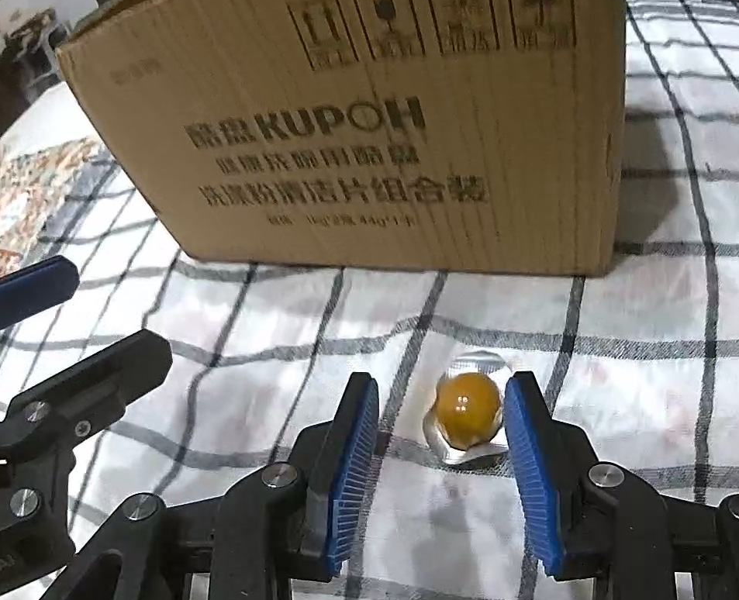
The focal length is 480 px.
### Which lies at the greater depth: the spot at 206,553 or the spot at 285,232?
The spot at 285,232

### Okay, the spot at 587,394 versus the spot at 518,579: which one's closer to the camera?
The spot at 518,579

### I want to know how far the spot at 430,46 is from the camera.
121 millimeters

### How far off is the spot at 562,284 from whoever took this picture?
195 millimeters

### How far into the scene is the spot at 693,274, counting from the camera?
173 millimeters

